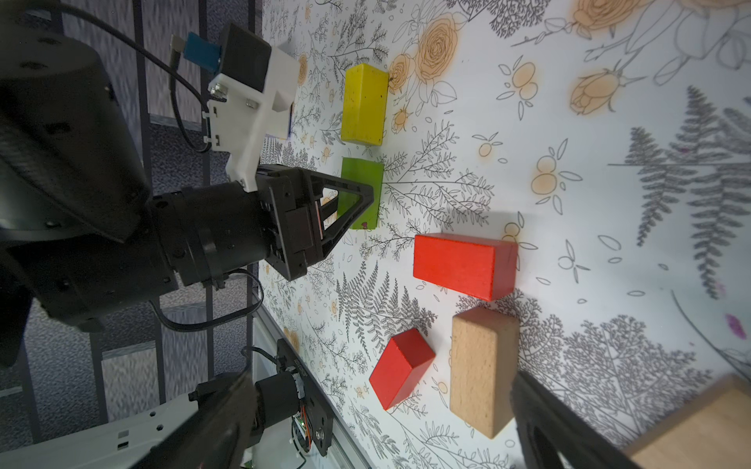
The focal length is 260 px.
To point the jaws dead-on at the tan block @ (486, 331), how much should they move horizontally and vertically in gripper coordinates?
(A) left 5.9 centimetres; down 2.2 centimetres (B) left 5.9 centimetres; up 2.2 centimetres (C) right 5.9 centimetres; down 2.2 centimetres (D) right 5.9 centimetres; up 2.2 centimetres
(C)

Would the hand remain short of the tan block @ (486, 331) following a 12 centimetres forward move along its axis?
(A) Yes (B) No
(B)

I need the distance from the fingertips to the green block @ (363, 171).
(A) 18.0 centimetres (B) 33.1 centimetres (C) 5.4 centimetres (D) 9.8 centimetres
(A)

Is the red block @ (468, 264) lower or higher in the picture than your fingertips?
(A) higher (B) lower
(A)

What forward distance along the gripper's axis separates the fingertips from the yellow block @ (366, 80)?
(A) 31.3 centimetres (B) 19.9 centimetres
(B)

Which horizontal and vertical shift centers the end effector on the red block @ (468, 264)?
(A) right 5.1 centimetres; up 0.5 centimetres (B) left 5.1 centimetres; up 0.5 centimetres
(A)

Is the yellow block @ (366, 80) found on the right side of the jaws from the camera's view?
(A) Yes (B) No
(B)

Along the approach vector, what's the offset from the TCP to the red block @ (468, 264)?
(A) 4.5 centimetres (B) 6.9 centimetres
(B)

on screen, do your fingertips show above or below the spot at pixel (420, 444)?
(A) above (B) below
(A)

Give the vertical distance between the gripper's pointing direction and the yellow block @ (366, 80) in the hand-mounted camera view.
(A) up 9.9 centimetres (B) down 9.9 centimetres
(A)

